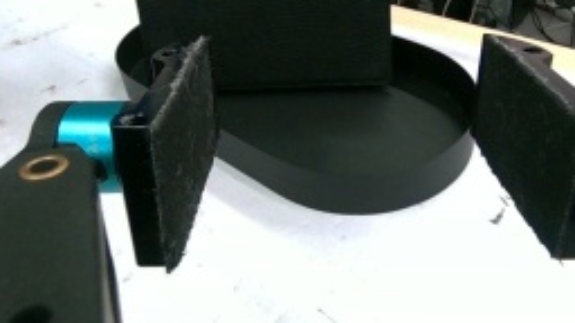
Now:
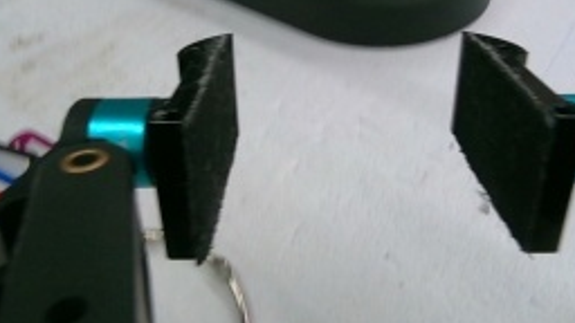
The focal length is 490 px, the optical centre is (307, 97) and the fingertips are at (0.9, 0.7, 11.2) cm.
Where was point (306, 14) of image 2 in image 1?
[273, 174]
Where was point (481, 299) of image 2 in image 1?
out of view
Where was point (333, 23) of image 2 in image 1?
[301, 187]
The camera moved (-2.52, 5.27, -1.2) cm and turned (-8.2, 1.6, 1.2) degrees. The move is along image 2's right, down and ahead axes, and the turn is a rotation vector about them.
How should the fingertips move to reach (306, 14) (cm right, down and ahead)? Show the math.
Match in image 1: (273, 174)
Lens distortion: small
With the camera's turn undone = (273, 174) rotated by (8.2, -1.6, -1.2) degrees = (261, 104)
Disparity in y = 104 - 14 = 90 px
Pixels from centre = 104 - 97 = 7 px
Depth = (focal length · move down - pixels from centre · move ahead) / disparity = (490 · 5.27 - 7 · (-1.2)) / 90 = (2582.3 - (-8.4)) / 90 = 2590.7 / 90 = 28.8 cm
Right of the camera = (x - centre x) · depth / focal length = (306 - 307) · 28.8 / 490 = -0.1 cm
Down from the camera = (y - centre y) · depth / focal length = (14 - 97) · 28.8 / 490 = -4.9 cm
From the fingertips = (right, down, depth) - fingertips = (-0.1, -4.9, 28.8) - (0.9, 0.7, 11.2) = (-1.0, -5.6, 17.6) cm
Between the fingers? no
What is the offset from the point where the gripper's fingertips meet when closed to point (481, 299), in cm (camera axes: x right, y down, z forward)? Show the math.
Match in image 1: out of view, so can't triangulate
Depth by eye ≈ 17.4 cm
Right of the camera = (x - centre x) · depth / focal length = (481 - 307) · 17.4 / 490 = 6.2 cm
Down from the camera = (y - centre y) · depth / focal length = (299 - 97) · 17.4 / 490 = 7.2 cm
From the fingertips = (right, down, depth) - fingertips = (6.2, 7.2, 17.4) - (0.9, 0.7, 11.2) = (5.3, 6.5, 6.2) cm
Between the fingers? no
